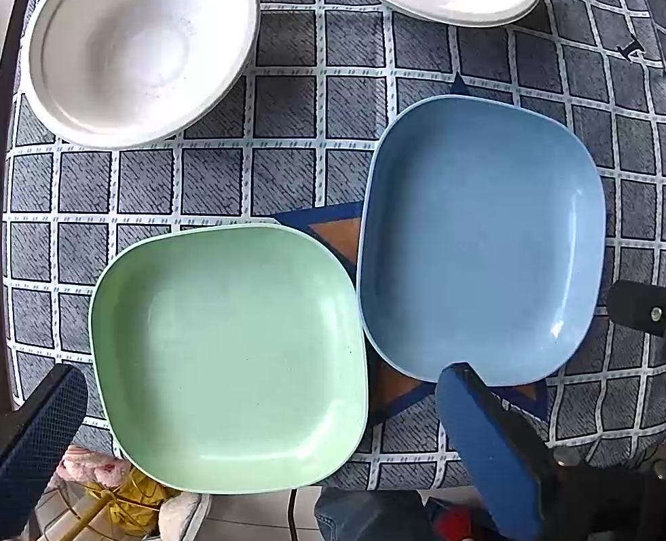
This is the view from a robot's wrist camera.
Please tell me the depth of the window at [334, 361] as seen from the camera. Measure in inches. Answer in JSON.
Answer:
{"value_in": null}
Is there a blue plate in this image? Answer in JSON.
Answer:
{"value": true}
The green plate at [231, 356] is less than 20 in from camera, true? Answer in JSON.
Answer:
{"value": true}
